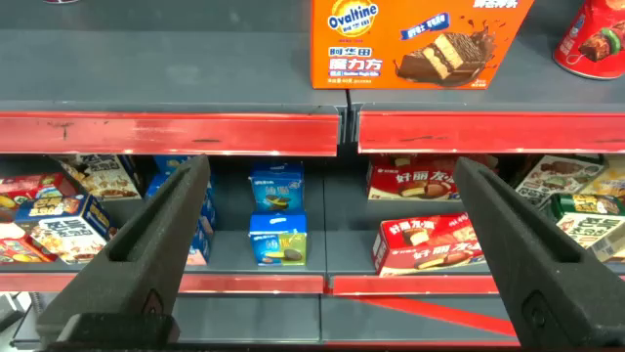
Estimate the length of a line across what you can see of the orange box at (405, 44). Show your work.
True size ≈ 17.4 cm
Opposite edges: (312, 44), (510, 44)
Size in the image = 510 − 312 = 198 px
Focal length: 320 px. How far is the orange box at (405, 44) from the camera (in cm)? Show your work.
Depth = focal length × true size / size in the image = 320 × 17.4 / 198 = 28.1 cm
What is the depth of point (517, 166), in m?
0.641
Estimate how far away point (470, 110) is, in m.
0.310
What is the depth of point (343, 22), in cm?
27.5
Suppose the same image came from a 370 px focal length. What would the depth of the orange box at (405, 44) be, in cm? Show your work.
Depth = focal length × true size / size in the image = 370 × 17.4 / 198 = 32.5 cm
